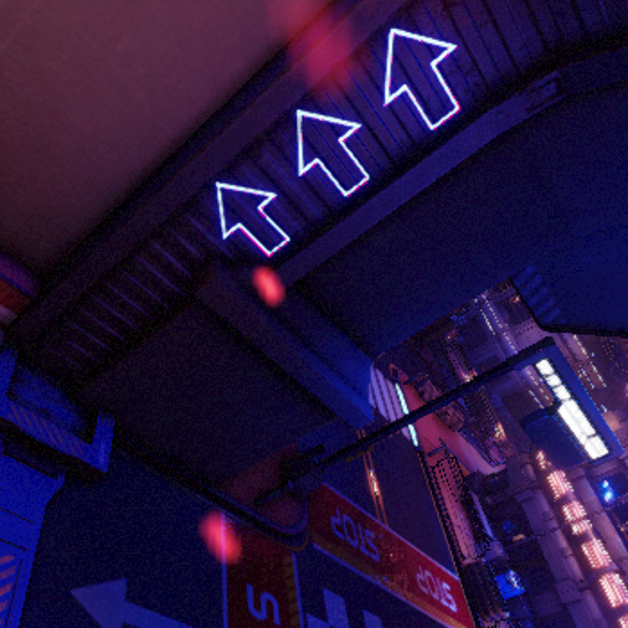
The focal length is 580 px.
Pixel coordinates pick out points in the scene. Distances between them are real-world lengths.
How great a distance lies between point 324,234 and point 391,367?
24.2m

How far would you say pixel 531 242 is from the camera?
9897mm

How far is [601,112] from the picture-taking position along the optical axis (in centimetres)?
832

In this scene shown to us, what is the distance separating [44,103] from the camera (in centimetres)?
784

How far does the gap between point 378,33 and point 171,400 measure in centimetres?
657

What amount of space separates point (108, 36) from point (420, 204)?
15.8 ft

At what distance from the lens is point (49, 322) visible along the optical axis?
9.10 meters

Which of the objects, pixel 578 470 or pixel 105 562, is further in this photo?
pixel 578 470

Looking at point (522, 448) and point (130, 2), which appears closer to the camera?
point (130, 2)

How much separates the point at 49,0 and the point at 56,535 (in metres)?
7.33

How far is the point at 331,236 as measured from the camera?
8936 mm

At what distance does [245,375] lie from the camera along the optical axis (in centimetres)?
1022

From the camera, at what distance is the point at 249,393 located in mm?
10508

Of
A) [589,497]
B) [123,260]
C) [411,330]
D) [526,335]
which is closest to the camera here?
[123,260]

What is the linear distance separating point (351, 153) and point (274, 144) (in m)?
1.09

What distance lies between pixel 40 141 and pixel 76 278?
1952 millimetres

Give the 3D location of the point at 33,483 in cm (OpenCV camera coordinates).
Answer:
(-446, 268, 840)

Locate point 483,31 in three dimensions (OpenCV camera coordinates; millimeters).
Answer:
(1960, -3307, 7774)

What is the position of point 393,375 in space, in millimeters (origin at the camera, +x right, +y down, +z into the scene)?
(4150, 3533, 31858)

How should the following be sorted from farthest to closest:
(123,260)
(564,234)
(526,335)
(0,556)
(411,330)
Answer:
(526,335)
(411,330)
(564,234)
(123,260)
(0,556)

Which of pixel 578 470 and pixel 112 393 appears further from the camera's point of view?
pixel 578 470

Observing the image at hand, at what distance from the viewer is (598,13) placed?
738 cm

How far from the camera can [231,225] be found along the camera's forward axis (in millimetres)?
8815
